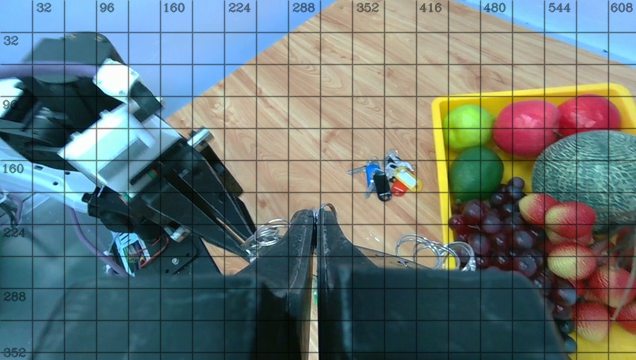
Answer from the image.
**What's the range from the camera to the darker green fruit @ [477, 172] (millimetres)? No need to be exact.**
415

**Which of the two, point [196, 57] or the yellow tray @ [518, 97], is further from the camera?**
point [196, 57]

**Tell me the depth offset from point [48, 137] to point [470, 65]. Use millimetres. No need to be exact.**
312

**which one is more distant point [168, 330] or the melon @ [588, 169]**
melon @ [588, 169]

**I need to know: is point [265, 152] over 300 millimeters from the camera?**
yes

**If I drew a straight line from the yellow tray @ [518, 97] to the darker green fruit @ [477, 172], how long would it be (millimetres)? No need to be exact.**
145

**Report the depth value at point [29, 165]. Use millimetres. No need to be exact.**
398

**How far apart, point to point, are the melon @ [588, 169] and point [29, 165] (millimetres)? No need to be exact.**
643

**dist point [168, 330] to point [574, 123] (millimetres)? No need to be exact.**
523

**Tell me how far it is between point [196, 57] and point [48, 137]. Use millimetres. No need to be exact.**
509

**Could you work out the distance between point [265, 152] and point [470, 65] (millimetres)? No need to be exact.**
411

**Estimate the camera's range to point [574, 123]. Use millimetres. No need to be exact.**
411

